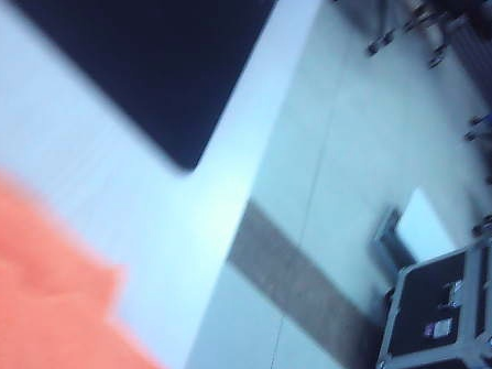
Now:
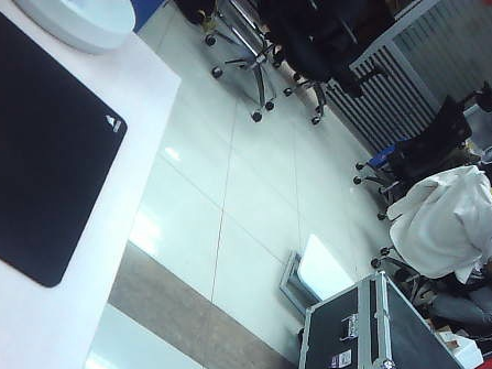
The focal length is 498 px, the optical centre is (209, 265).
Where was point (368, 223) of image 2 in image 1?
[475, 185]
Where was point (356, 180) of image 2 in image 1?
[468, 136]
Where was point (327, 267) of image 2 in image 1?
[428, 227]
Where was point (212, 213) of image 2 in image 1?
[311, 151]
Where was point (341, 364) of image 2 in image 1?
[437, 333]
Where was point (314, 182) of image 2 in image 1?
[423, 132]
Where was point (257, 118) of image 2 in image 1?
[372, 51]
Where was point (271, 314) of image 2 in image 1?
[359, 270]
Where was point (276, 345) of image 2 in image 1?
[361, 303]
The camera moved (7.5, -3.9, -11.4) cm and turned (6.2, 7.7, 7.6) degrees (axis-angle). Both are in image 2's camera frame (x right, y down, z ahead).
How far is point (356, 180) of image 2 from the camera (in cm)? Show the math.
In image 1: (468, 136)
Lens distortion: small
Without the rotation = (468, 136) rotated by (-6.2, -7.7, -7.6) degrees = (369, 171)
Parallax in x = 369 - 356 = 13 px
Pixels from centre = 369 - 209 = 160 px
Depth = (focal length * move right - pixels from centre * move ahead) / parallax = (498 * 7.5 - 160 * (-11.4)) / 13 = (3735 - (-1824)) / 13 = 5559 / 13 = 427.6 cm
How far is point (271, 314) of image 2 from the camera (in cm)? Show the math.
In image 1: (359, 270)
Lens distortion: small
Without the rotation = (359, 270) rotated by (-6.2, -7.7, -7.6) degrees = (292, 308)
Parallax in x = 292 - 271 = 21 px
Pixels from centre = 292 - 209 = 83 px
Depth = (focal length * move right - pixels from centre * move ahead) / parallax = (498 * 7.5 - 83 * (-11.4)) / 21 = (3735 - (-946.2)) / 21 = 4681.2 / 21 = 222.9 cm
